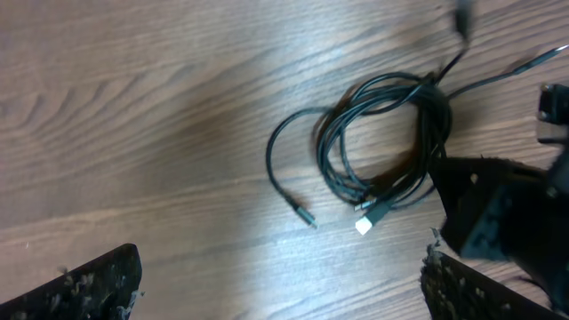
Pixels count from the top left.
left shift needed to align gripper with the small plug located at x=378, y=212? No.
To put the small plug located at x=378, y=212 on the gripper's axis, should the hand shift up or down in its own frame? It's down in the gripper's frame.
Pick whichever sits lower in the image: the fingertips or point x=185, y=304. In the image, point x=185, y=304 appears lower than the fingertips.
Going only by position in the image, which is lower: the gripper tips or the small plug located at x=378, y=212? The gripper tips are lower in the image.
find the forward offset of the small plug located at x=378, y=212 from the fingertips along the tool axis Around 18.9 cm to go.
